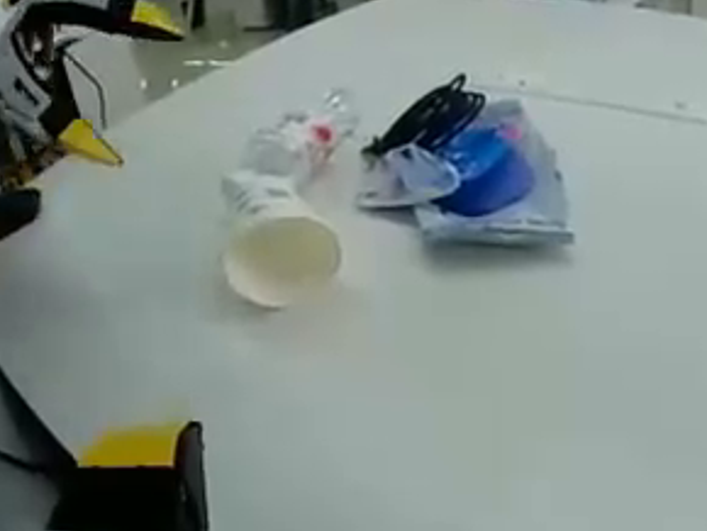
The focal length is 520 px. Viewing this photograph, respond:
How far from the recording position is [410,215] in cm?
40.0

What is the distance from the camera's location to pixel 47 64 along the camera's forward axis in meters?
0.307

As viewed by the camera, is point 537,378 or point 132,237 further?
point 132,237

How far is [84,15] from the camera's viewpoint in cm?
30.8

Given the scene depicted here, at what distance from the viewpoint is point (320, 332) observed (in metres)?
0.321

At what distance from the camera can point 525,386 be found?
0.262 meters

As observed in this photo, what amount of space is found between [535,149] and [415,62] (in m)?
0.344

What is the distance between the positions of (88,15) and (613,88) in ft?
1.870

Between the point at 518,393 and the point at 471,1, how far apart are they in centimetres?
99.1

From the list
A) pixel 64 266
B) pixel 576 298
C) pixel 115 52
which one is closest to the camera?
pixel 576 298

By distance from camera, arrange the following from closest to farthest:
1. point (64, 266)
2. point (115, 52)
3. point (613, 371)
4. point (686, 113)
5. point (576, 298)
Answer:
1. point (613, 371)
2. point (576, 298)
3. point (64, 266)
4. point (686, 113)
5. point (115, 52)

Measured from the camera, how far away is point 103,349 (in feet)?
1.102

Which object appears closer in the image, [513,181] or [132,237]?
[513,181]

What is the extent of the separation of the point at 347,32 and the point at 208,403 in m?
0.774

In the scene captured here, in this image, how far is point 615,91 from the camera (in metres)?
0.539

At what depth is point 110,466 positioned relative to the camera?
9.3cm

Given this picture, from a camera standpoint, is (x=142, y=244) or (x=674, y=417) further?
(x=142, y=244)

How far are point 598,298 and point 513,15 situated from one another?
761 mm

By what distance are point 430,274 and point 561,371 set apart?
0.116 metres

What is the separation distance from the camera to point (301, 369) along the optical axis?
0.987 feet

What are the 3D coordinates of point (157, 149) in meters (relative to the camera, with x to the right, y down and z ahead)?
(-0.244, -0.131, 0.587)

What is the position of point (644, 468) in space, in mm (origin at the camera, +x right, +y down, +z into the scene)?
(132, 103, 205)

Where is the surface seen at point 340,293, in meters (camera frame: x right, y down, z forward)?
(-0.009, 0.019, 0.347)
